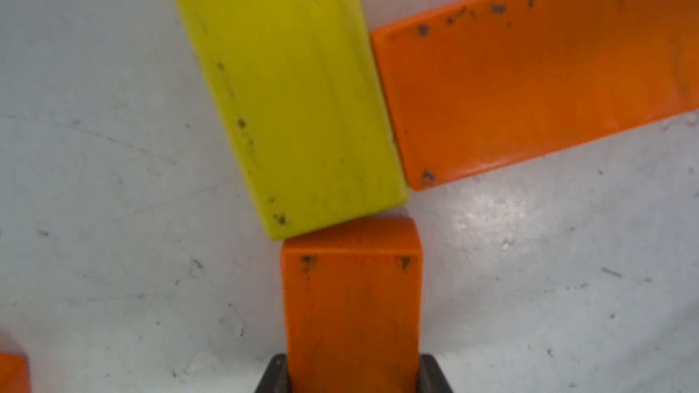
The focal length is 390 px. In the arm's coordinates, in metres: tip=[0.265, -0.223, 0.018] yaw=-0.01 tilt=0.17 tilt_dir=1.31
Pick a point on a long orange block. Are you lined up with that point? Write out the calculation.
Long orange block: pixel (613, 46)
Spot straight below the gripper: (347, 372)
Offset right in the image ~ 0.043 m
Offset up in the image ~ 0.073 m
Image right, in the arm's axes = (cos(yaw), sin(yaw)) = (cos(-0.01), sin(-0.01)) = (1.000, -0.010)
Image up, in the arm's axes = (-sin(yaw), cos(yaw)) = (0.010, 1.000)
Move = offset right * image right + offset up * image up = 0.043 * (1.000, -0.010) + 0.073 * (0.010, 1.000) = (0.044, 0.073) m
Target = tip + move = (0.265, -0.223) + (0.044, 0.073) = (0.309, -0.150) m
Length of the move = sqrt(0.044**2 + 0.073**2) = 0.085 m
Lined up (within 0.02 m)? 0.085 >= 0.02, so no
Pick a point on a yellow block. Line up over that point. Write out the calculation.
Yellow block: pixel (272, 35)
Spot straight below the gripper: (347, 372)
Offset right in the image ~ -0.012 m
Offset up in the image ~ 0.075 m
Image right, in the arm's axes = (cos(yaw), sin(yaw)) = (cos(-0.01), sin(-0.01)) = (1.000, -0.010)
Image up, in the arm's axes = (-sin(yaw), cos(yaw)) = (0.010, 1.000)
Move = offset right * image right + offset up * image up = -0.012 * (1.000, -0.010) + 0.075 * (0.010, 1.000) = (-0.011, 0.075) m
Target = tip + move = (0.265, -0.223) + (-0.011, 0.075) = (0.254, -0.148) m
Length of the move = sqrt((-0.011)**2 + 0.075**2) = 0.076 m
Lined up already (within 0.02 m)? 0.076 >= 0.02, so no
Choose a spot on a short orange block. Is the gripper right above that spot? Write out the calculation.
Short orange block: pixel (353, 314)
Spot straight below the gripper: (347, 372)
Offset right in the image ~ 0.001 m
Offset up in the image ~ 0.024 m
Image right, in the arm's axes = (cos(yaw), sin(yaw)) = (cos(-0.01), sin(-0.01)) = (1.000, -0.010)
Image up, in the arm's axes = (-sin(yaw), cos(yaw)) = (0.010, 1.000)
Move = offset right * image right + offset up * image up = 0.001 * (1.000, -0.010) + 0.024 * (0.010, 1.000) = (0.001, 0.024) m
Target = tip + move = (0.265, -0.223) + (0.001, 0.024) = (0.266, -0.199) m
Length of the move = sqrt(0.001**2 + 0.024**2) = 0.024 m
Lined up (within 0.02 m)? 0.024 >= 0.02, so no
